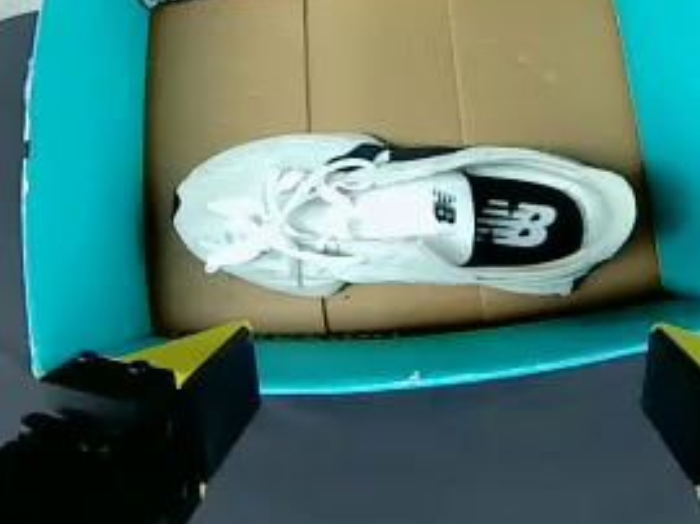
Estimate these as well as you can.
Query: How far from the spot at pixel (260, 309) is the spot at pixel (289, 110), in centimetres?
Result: In the real scene, the spot at pixel (289, 110) and the spot at pixel (260, 309) are separated by 15.1 centimetres, point to point.
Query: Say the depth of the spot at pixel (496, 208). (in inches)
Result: The spot at pixel (496, 208) has a depth from the camera of 13.0 inches.
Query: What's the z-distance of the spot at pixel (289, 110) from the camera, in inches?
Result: From where the picture was taken, the spot at pixel (289, 110) is about 15.8 inches away.
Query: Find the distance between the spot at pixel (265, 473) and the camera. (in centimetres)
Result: The camera sees the spot at pixel (265, 473) at a depth of 40.7 centimetres.
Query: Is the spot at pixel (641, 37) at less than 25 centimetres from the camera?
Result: No.
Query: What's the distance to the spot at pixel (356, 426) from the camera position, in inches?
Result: Measured from the camera, the spot at pixel (356, 426) is 15.7 inches away.
